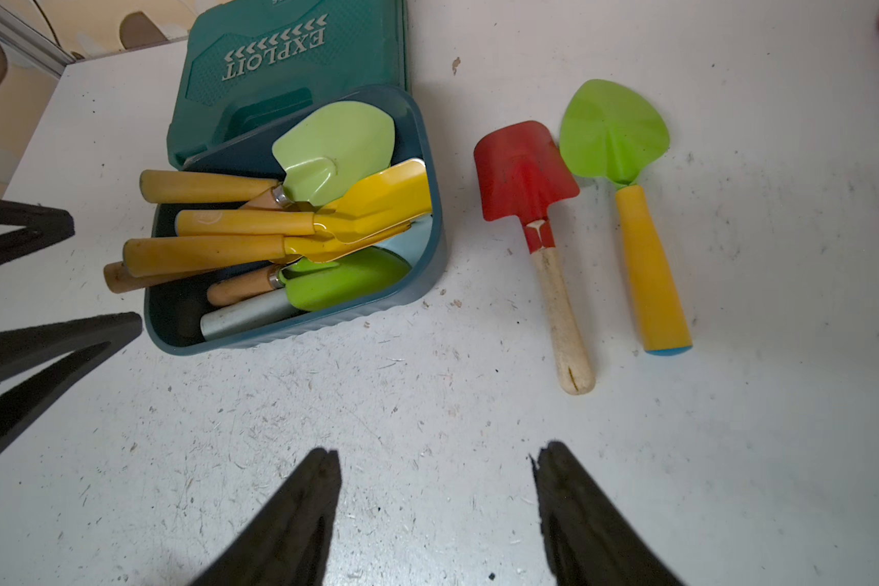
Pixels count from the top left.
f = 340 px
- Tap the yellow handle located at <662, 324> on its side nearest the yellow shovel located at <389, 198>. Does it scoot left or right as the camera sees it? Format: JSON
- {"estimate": "right"}
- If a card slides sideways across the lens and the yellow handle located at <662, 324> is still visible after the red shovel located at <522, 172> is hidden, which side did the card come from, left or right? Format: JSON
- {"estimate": "left"}
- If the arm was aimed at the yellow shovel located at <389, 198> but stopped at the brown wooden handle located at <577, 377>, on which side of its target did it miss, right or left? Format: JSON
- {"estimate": "right"}
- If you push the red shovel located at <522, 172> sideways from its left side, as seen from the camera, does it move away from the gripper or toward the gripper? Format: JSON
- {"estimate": "away from the gripper"}
